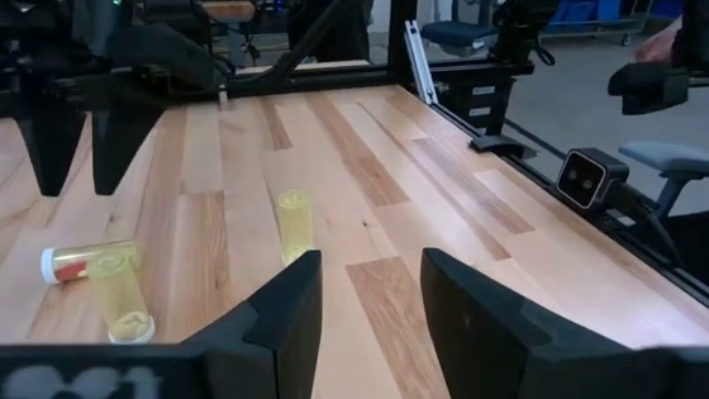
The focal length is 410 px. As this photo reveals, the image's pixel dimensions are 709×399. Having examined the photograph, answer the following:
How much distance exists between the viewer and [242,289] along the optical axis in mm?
296

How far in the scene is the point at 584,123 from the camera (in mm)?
2828

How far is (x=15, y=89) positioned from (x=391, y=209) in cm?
30.7

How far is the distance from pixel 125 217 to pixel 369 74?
1.596 ft

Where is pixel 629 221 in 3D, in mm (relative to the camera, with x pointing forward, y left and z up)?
(367, -242, -19)

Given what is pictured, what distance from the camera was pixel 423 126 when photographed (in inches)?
22.50

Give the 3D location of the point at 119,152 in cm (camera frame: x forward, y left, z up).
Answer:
(26.9, 15.8, 3.2)

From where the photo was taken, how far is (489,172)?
1.503 ft

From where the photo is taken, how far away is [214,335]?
0.062 meters

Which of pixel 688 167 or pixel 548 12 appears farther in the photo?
pixel 548 12

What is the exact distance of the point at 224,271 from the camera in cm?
31.1

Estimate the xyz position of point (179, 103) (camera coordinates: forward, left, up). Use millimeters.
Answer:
(631, 275, 151)

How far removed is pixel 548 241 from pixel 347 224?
17.3 centimetres

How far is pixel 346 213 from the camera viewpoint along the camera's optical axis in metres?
0.385

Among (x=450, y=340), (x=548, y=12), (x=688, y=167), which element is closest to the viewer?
(x=450, y=340)

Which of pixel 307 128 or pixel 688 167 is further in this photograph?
pixel 688 167

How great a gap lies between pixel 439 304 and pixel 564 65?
4.649 metres

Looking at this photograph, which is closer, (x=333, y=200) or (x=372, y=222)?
(x=372, y=222)

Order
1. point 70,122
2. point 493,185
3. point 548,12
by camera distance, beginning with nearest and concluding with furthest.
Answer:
point 70,122
point 493,185
point 548,12

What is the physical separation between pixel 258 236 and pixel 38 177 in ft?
0.542

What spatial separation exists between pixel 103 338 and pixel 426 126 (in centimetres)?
45.2

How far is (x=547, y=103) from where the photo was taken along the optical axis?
3168 millimetres

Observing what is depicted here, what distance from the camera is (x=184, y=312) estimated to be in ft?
0.902
